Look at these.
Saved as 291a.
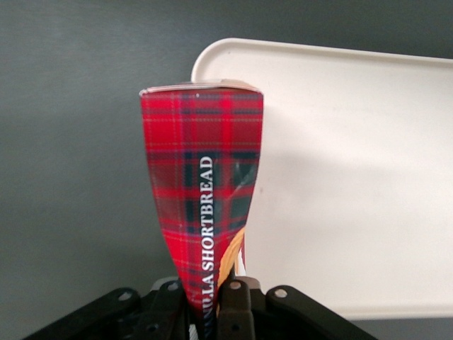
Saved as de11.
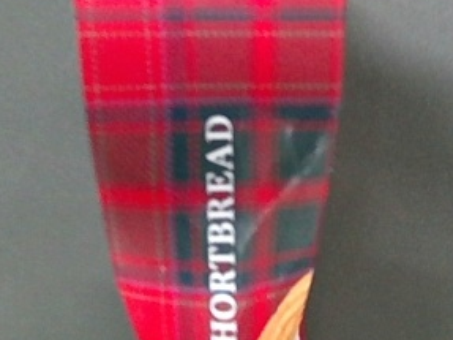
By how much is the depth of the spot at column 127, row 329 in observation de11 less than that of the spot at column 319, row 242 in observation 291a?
4.2 centimeters
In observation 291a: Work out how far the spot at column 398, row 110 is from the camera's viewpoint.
around 26.0 centimeters
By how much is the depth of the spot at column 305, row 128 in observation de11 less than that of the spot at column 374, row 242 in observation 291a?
18.7 centimeters
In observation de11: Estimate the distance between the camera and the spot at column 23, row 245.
around 23.4 centimeters
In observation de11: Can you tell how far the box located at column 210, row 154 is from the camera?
around 9.9 centimeters
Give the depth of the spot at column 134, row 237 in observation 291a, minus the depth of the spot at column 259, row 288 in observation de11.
15.6 centimeters
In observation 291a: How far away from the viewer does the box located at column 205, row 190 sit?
around 9.6 centimeters
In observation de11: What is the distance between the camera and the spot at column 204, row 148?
around 9.9 centimeters
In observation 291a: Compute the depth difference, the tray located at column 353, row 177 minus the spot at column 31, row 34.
around 5.4 centimeters
